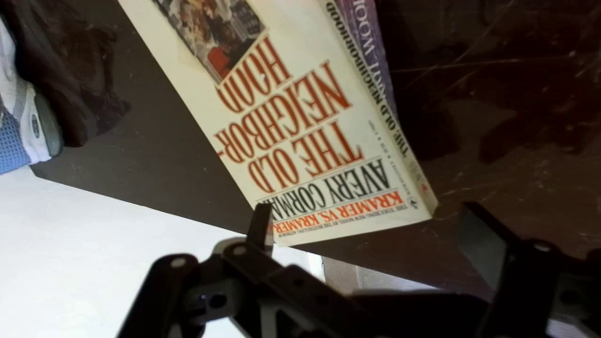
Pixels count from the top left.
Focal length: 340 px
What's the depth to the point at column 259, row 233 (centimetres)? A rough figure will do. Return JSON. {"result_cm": 13}
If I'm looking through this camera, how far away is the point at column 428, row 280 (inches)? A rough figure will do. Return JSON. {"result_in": 10}
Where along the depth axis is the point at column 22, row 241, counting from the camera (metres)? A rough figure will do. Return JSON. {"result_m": 0.58}
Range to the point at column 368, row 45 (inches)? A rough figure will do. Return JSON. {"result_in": 6}
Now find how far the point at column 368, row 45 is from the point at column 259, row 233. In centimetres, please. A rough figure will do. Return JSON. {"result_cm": 10}
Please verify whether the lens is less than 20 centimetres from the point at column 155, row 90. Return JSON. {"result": false}
